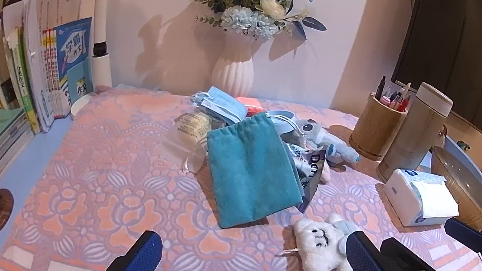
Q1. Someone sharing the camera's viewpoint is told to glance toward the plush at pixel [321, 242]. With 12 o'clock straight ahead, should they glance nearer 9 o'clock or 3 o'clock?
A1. 3 o'clock

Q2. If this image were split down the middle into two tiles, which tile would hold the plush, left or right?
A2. right

